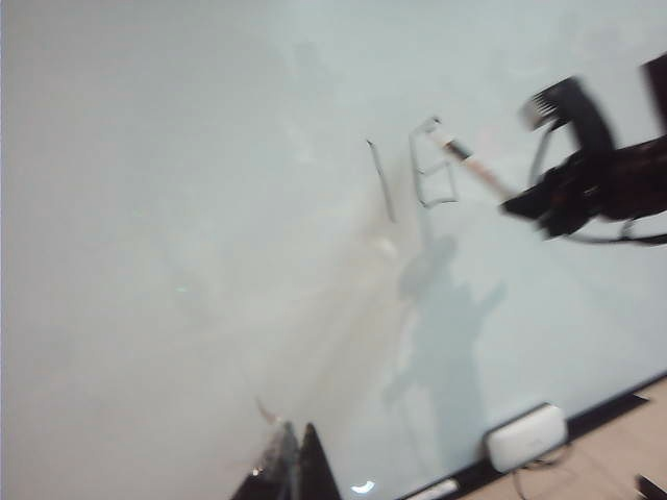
What depth would a depth sensor at the camera report for the surface at <196, 110>?
Roughly 474 mm.
Which would the camera see as farther away: the surface at <43, 257> or the surface at <462, 340>?
The surface at <462, 340>.
the depth at the surface at <636, 132>?
Roughly 669 mm.
At what distance from the camera does the surface at <107, 322> appear?
Roughly 497 mm.
What depth does the camera see the surface at <114, 355> at?
Roughly 506 mm.
what's the real distance the surface at <107, 322> to the surface at <158, 197>
Roughly 142 mm.
